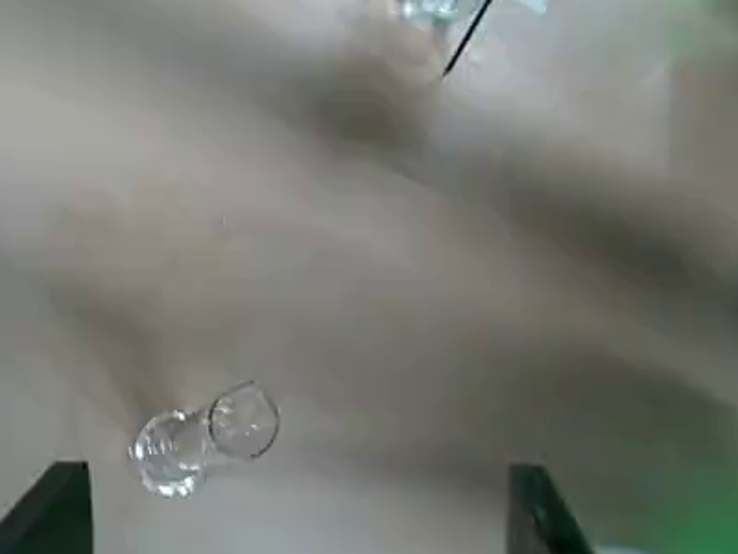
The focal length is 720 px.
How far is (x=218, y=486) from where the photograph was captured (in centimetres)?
51.6

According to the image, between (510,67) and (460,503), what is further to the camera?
(510,67)

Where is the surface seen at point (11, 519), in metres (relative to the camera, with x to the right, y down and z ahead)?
(-0.059, 0.040, 0.117)

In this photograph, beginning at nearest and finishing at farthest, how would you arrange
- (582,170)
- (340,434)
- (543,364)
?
(340,434) < (543,364) < (582,170)

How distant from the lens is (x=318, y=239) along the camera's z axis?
0.601 meters

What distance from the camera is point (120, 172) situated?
55.2cm

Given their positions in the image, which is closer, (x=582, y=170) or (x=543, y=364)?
(x=543, y=364)

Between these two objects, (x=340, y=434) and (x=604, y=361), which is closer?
(x=340, y=434)

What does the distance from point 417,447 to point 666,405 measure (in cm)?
26.4

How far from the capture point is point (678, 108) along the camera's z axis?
816 mm

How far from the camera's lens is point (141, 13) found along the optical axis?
1.959 ft

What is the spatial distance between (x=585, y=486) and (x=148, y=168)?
45.5cm

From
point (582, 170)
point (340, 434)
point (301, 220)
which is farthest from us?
point (582, 170)

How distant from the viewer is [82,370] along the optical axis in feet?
1.648

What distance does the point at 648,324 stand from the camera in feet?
2.323

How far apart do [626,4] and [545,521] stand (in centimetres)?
85.0

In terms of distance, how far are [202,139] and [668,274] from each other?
48.1cm

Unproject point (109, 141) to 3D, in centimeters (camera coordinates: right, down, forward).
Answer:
(-20.6, -10.8, 55.6)

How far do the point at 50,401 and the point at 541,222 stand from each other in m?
0.458

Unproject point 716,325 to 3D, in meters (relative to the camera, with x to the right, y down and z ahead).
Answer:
(0.353, 0.049, 0.741)

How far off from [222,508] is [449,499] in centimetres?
18.1

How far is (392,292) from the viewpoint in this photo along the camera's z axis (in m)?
0.613

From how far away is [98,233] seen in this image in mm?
533
